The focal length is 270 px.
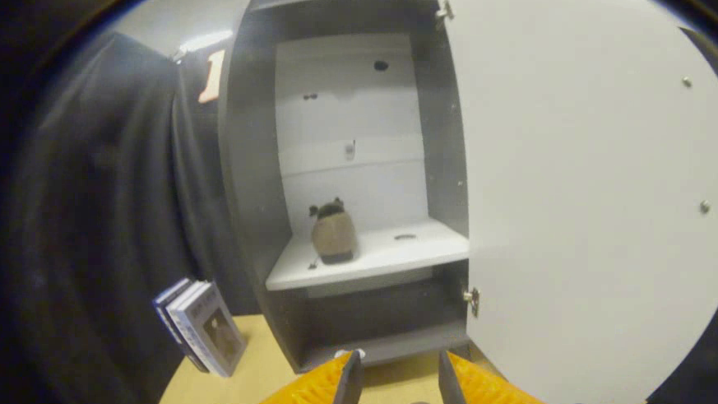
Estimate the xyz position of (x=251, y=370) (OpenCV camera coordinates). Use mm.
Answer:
(-316, 478, 538)

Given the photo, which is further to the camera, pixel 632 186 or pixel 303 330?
pixel 303 330

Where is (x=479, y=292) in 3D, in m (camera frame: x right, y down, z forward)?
(0.194, 0.166, 0.384)

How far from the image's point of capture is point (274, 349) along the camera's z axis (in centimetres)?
63.6

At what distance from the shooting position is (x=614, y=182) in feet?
0.484

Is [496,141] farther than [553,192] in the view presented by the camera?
Yes

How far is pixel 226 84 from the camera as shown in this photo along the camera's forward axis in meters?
0.340

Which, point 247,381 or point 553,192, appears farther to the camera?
point 247,381

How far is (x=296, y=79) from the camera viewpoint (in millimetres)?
608

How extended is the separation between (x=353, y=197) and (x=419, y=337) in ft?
1.298

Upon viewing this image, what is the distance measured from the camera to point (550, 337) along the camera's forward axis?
21.5 centimetres

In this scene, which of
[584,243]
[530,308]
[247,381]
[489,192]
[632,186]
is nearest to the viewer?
[632,186]

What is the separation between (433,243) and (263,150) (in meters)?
0.390

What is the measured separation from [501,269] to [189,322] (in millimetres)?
636

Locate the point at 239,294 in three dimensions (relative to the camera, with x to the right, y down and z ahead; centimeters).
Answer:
(-44.7, 35.1, 85.7)

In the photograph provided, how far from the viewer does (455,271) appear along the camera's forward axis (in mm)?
528

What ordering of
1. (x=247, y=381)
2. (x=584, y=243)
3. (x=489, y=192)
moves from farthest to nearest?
(x=247, y=381), (x=489, y=192), (x=584, y=243)

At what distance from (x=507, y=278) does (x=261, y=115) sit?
1.810ft

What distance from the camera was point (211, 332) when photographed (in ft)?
1.714

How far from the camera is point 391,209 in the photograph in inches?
26.11

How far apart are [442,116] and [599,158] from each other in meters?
0.358

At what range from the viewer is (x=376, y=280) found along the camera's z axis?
71.1 cm

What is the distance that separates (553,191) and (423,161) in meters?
0.438
